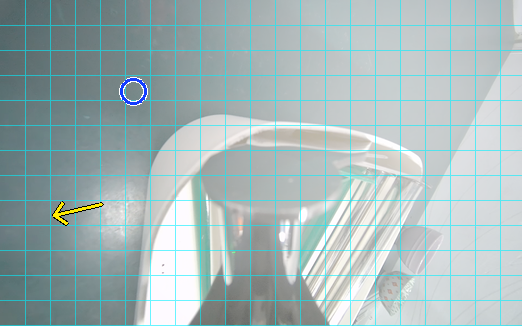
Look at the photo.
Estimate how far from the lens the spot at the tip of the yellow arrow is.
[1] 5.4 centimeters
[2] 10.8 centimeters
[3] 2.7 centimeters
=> [2]
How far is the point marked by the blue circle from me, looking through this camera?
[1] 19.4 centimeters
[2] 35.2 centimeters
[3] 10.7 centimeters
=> [3]
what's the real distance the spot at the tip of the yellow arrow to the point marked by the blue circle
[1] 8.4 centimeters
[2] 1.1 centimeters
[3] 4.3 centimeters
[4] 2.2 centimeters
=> [1]
